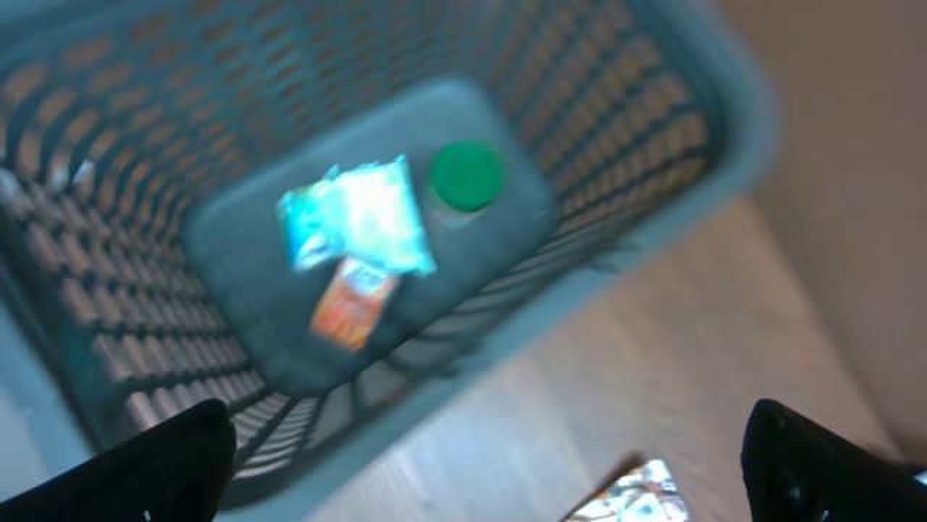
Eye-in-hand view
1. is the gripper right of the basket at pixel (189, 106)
Yes
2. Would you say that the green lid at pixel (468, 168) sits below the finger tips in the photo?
No
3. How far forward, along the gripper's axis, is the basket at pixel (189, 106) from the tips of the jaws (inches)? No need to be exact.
About 12 in
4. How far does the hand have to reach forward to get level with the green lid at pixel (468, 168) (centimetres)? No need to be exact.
About 36 cm
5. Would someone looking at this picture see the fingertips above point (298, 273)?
No
